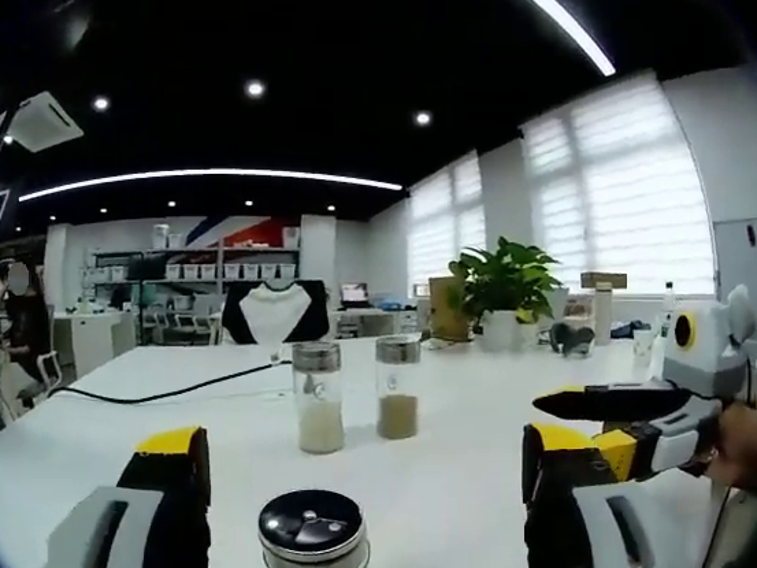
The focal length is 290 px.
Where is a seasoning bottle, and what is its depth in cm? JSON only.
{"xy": [314, 362], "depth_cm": 28.5}
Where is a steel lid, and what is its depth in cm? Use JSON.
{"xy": [308, 526], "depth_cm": 8.2}
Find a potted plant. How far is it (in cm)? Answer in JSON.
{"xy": [505, 279], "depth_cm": 79.8}
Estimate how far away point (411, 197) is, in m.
4.354
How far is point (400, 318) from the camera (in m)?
3.104
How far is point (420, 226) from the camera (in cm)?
415.9
